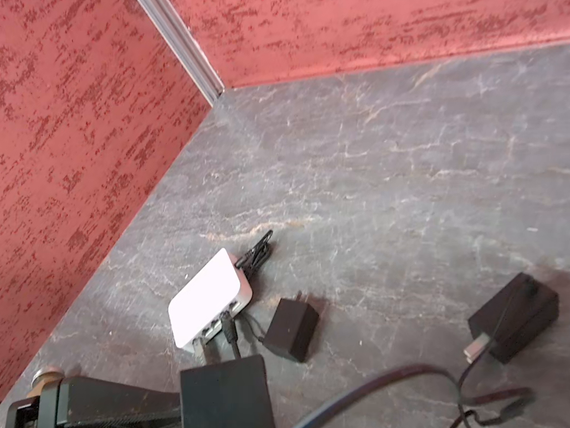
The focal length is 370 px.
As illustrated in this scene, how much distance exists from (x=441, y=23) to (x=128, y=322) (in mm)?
549

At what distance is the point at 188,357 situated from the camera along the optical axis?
0.42 metres

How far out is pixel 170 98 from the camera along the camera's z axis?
2.562 feet

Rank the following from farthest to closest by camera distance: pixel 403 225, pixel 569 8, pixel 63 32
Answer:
1. pixel 63 32
2. pixel 569 8
3. pixel 403 225

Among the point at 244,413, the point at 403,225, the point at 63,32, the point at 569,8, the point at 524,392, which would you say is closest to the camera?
the point at 244,413

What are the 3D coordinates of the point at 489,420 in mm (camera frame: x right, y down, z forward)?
(136, 132, 266)

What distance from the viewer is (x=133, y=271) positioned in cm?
57.3

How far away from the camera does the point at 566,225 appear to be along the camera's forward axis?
325mm

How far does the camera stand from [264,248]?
1.469 ft

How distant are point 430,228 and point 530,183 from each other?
8.4 centimetres

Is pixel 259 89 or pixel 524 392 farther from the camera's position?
pixel 259 89

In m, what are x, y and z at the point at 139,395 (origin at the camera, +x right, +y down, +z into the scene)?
(-0.066, 0.077, 0.155)

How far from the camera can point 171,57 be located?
0.77m

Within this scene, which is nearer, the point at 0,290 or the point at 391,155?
the point at 391,155

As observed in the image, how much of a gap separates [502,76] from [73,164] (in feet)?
2.13

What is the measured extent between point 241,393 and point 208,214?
18.52 inches

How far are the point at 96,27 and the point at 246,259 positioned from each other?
521mm

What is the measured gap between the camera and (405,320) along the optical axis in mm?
333

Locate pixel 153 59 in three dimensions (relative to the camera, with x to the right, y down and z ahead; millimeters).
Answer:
(-267, -287, 744)

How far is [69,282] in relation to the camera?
2.169 feet

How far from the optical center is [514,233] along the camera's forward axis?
1.113 feet

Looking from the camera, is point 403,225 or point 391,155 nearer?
point 403,225

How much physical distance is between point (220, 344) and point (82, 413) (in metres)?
0.27
